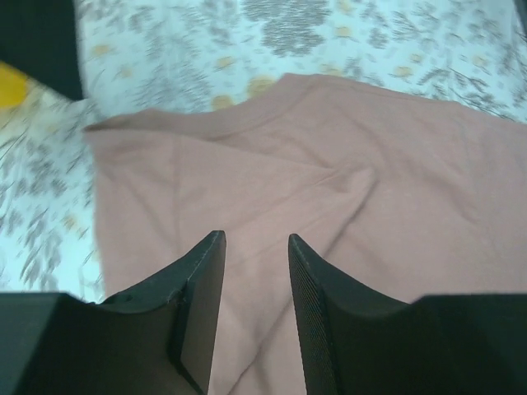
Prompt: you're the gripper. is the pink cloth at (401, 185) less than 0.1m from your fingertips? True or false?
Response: false

